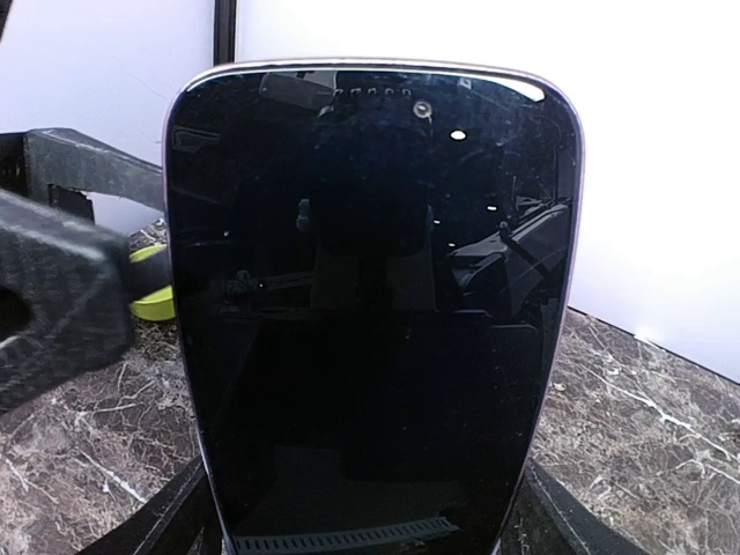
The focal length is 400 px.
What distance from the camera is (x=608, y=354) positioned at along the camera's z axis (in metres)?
0.480

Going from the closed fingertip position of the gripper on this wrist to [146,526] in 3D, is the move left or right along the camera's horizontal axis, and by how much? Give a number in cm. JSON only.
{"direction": "left", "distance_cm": 4.3}

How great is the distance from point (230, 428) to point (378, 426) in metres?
0.029

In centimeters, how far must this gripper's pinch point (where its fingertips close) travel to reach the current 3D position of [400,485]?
2.2

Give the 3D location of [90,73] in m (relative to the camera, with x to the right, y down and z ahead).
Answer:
(-0.390, -0.298, 0.431)

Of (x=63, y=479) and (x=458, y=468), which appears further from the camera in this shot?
(x=63, y=479)

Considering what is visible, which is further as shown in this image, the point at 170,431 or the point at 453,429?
the point at 170,431

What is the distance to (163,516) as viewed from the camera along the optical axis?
0.068 m

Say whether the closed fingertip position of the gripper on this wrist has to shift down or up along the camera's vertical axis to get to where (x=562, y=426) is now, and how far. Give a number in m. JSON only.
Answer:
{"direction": "down", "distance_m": 0.112}

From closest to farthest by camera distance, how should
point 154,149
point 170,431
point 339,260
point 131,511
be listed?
point 339,260
point 131,511
point 170,431
point 154,149

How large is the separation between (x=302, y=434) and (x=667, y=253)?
614mm

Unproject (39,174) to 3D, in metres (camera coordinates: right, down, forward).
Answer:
(-0.095, -0.031, 0.088)

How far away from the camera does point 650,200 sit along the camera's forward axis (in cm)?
44.7

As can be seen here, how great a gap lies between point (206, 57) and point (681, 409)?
37.87 inches

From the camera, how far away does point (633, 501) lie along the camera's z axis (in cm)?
30.3

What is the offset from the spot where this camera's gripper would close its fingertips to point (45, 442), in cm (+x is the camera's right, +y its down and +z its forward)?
(-30.7, 10.8, 18.7)

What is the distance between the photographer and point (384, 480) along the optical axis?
2.94 inches

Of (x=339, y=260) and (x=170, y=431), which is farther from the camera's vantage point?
(x=170, y=431)

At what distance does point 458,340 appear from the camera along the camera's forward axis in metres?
0.067

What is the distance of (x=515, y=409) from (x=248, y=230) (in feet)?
0.195

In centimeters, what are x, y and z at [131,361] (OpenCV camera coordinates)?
(-25.1, 9.1, 38.0)

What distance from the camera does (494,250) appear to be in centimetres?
6.2

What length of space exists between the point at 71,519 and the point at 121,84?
58.2 cm

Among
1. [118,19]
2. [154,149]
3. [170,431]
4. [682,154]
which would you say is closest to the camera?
[170,431]

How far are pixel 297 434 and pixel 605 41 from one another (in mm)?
559

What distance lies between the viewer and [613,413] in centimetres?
39.8

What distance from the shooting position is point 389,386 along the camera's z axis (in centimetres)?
6.9
